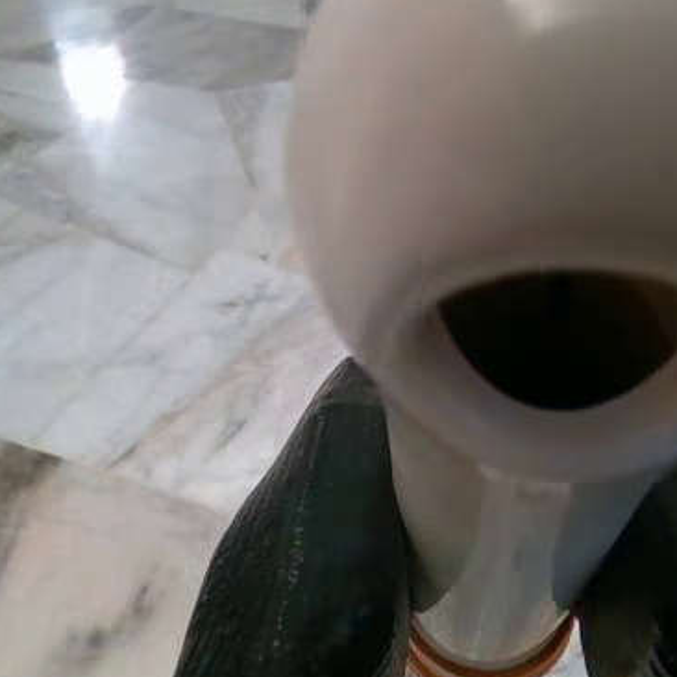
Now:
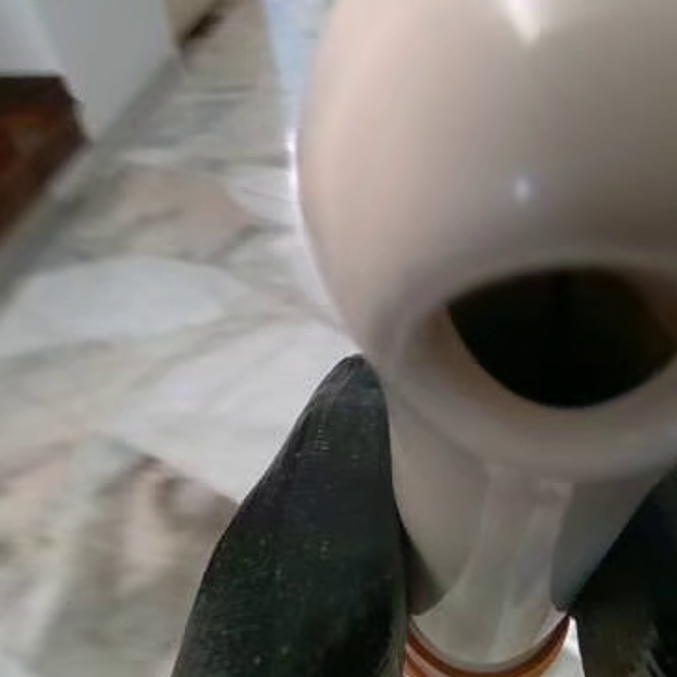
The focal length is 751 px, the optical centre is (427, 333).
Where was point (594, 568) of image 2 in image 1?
on the gripper
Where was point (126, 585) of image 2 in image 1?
out of view
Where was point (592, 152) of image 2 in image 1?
moved
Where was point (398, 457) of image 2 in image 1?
on the gripper
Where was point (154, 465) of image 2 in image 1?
out of view
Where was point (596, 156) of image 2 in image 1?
moved
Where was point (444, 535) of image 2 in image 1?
on the gripper
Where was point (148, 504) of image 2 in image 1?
out of view
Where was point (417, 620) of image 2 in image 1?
on the gripper
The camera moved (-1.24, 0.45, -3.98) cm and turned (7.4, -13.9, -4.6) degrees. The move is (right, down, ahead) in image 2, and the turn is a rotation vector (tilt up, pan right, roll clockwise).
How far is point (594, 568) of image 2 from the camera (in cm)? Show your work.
Same point in image 1: it moves with the camera, so can't triangulate
Estimated depth ≈ 7.1 cm
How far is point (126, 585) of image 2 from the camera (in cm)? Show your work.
Same point in image 1: out of view, so can't triangulate
Estimated depth ≈ 91.7 cm
